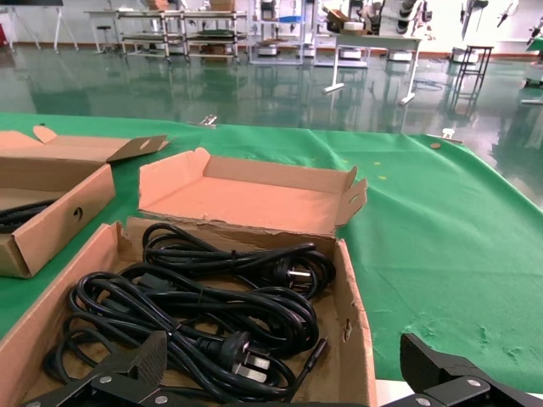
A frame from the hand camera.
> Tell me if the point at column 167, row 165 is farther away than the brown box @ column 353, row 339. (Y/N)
Y
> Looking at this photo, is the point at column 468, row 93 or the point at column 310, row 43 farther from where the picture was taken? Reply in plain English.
The point at column 310, row 43 is deeper.
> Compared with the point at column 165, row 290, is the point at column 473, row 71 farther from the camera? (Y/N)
Y
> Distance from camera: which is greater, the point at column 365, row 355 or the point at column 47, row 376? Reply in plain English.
The point at column 47, row 376 is further away.
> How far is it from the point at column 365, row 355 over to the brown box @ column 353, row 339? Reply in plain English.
0.032 metres or so.
